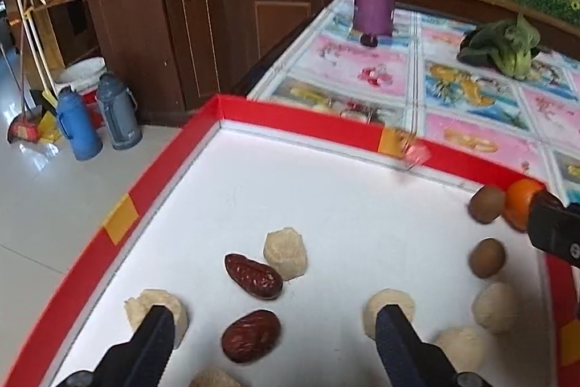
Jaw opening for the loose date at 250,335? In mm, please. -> 28
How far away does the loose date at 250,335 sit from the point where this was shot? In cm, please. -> 14.2
